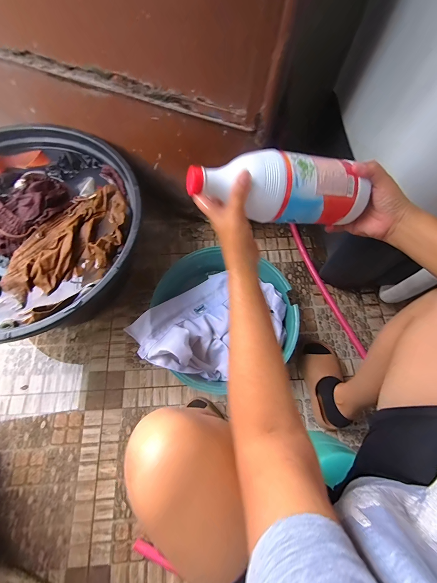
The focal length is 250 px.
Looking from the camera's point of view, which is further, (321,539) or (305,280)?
(305,280)

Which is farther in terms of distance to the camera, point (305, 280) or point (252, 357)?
point (305, 280)

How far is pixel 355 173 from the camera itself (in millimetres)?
331

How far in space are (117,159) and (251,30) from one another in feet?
1.328

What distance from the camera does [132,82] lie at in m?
0.491

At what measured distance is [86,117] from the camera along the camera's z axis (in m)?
0.608

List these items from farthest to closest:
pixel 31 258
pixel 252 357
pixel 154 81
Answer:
pixel 31 258 > pixel 154 81 > pixel 252 357

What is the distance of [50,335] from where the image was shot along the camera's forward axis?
700 mm

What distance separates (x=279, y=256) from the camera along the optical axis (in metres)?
0.830

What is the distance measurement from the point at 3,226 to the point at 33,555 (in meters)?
0.722

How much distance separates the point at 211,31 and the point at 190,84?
86 mm

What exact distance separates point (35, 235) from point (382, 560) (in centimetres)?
72.7

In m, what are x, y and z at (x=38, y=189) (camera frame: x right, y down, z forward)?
(-0.434, -0.245, 0.597)

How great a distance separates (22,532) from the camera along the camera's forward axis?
0.555 m

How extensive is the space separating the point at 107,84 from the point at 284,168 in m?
0.465

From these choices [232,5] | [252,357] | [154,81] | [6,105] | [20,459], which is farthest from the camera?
[6,105]

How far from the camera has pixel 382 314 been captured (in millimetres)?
767

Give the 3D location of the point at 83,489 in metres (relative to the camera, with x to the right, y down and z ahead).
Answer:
(-0.324, 0.472, 0.600)

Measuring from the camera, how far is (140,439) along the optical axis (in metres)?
0.257

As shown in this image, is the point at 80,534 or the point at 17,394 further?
the point at 17,394

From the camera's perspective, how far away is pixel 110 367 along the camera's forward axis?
690mm

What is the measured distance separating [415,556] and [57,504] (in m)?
0.721

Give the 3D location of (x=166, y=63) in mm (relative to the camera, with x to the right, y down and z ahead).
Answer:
(-92, -402, 440)
